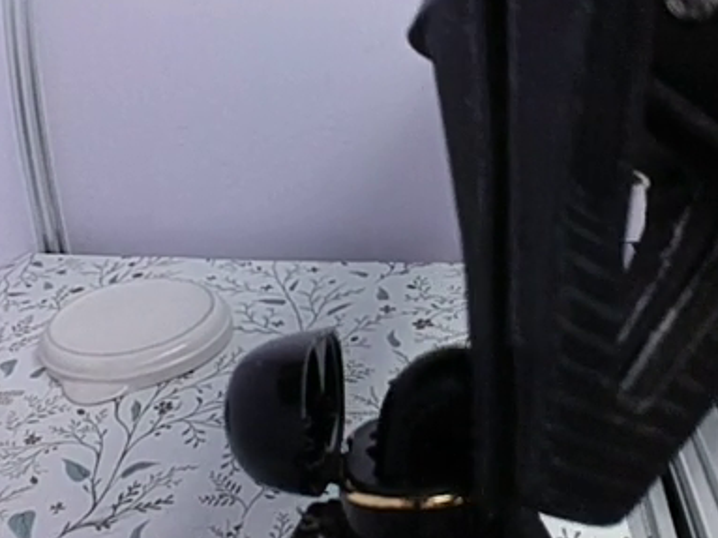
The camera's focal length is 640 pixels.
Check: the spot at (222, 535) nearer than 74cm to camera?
yes
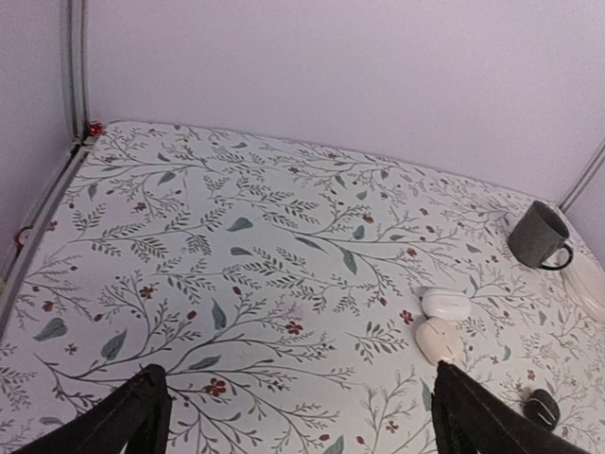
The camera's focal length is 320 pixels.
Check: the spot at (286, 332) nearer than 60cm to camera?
yes
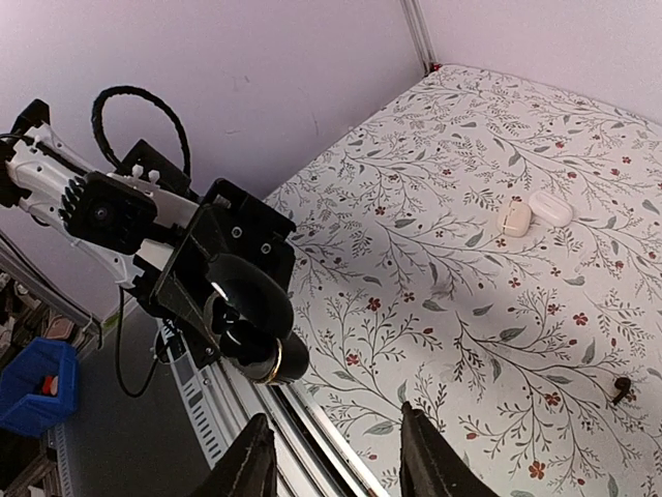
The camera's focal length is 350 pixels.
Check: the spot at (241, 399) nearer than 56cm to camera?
yes
